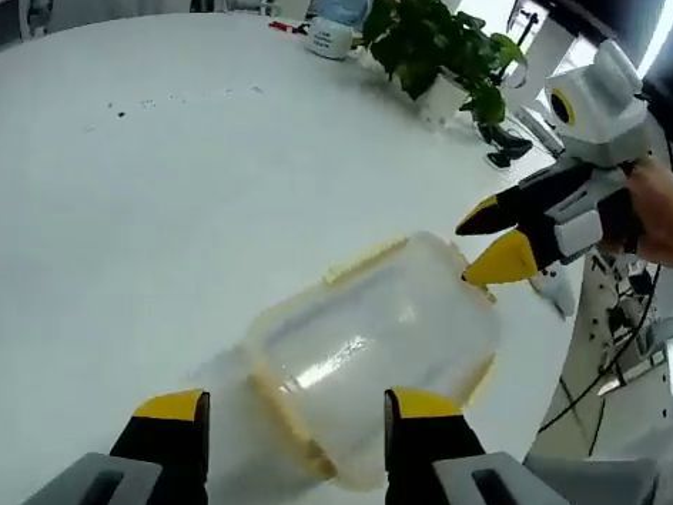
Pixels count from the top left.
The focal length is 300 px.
1. Camera-wise, the point at x=558, y=143 or the potted plant seen at x=444, y=46, which is closer?
a) the potted plant seen at x=444, y=46
b) the point at x=558, y=143
a)
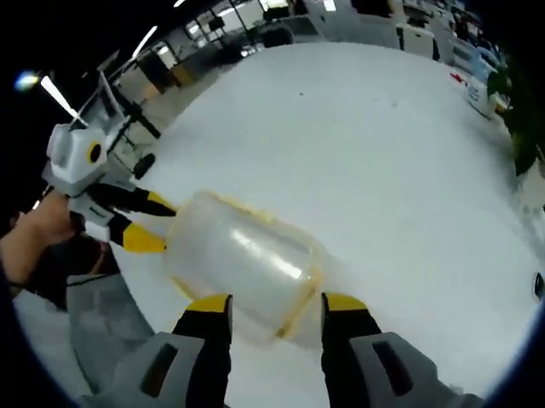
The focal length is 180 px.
2. Camera-wise, the point at x=324, y=266 or the point at x=329, y=306, which is closer?
a) the point at x=329, y=306
b) the point at x=324, y=266
a)
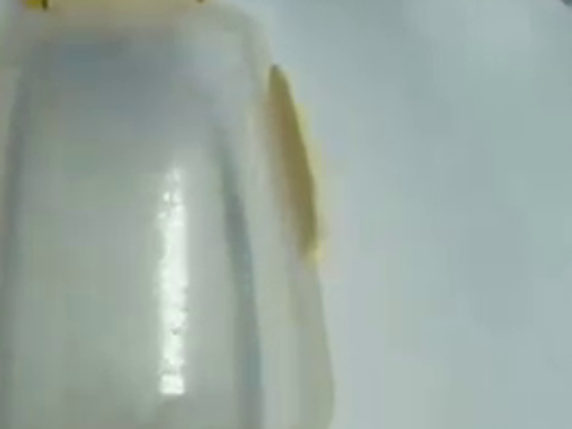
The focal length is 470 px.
3. Camera-wise, the point at x=434, y=280 or the point at x=179, y=372, which is closer?
a) the point at x=434, y=280
b) the point at x=179, y=372
b)
